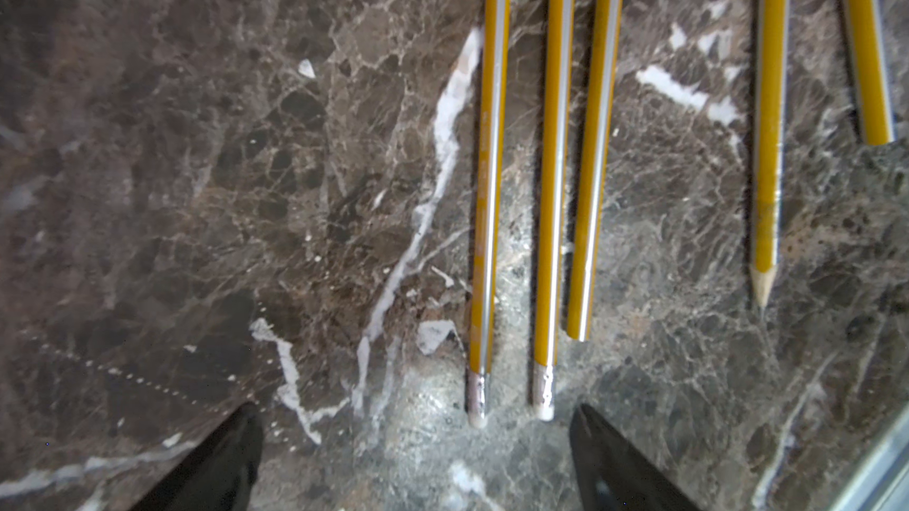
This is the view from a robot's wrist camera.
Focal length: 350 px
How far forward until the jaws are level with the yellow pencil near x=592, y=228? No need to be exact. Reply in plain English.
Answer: Ignoring sideways offset, the yellow pencil near x=592, y=228 is ahead of the fingertips along the approach axis by 42 mm.
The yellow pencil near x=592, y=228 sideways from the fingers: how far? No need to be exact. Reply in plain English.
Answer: The lateral shift required before the jaws line up with the yellow pencil near x=592, y=228 is 59 mm to the right.
